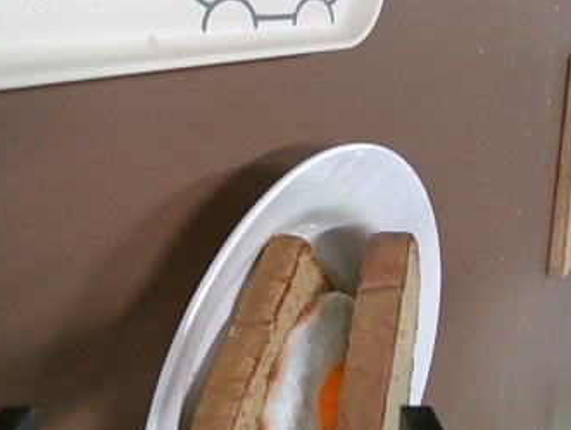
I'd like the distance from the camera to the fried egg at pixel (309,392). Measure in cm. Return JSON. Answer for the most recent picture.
{"result_cm": 28.5}
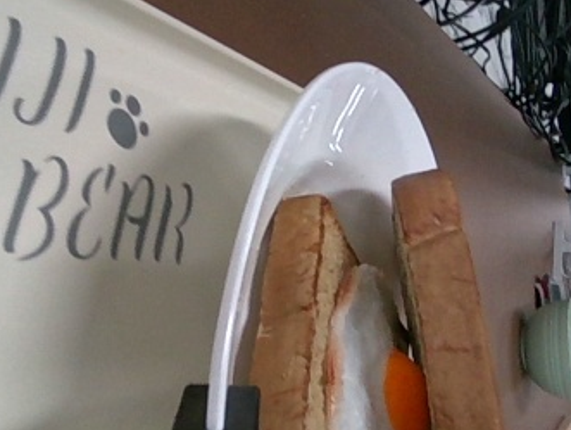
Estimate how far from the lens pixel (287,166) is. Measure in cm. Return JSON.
{"result_cm": 20.9}
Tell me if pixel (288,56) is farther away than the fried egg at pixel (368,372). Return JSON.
{"result": true}
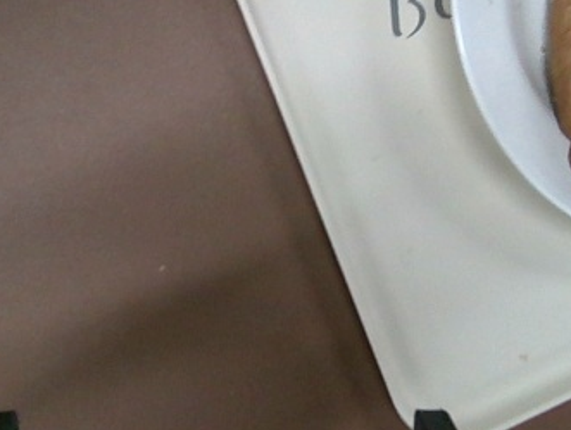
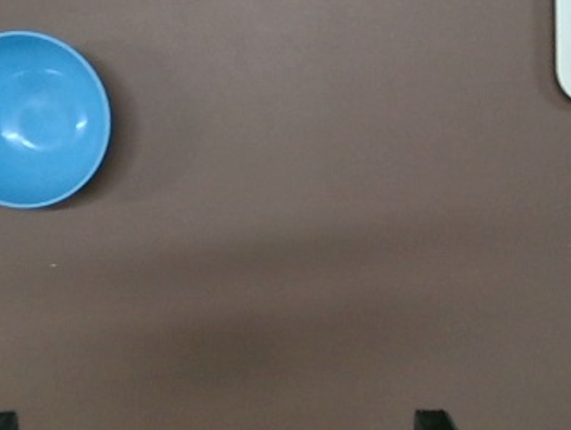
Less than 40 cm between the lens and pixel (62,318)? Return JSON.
{"result": false}
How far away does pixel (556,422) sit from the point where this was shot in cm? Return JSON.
{"result_cm": 60.3}
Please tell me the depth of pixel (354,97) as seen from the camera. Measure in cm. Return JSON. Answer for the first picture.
{"result_cm": 33.8}
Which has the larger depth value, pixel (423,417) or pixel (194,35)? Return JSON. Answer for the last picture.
{"result": "pixel (194,35)"}
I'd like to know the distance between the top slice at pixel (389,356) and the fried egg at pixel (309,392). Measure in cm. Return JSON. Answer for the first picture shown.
{"result_cm": 4.2}
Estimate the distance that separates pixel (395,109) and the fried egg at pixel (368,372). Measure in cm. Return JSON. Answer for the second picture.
{"result_cm": 9.7}
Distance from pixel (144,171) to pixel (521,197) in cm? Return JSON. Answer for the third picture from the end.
{"result_cm": 76.8}
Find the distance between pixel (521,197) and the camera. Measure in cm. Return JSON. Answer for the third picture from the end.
{"result_cm": 90.2}
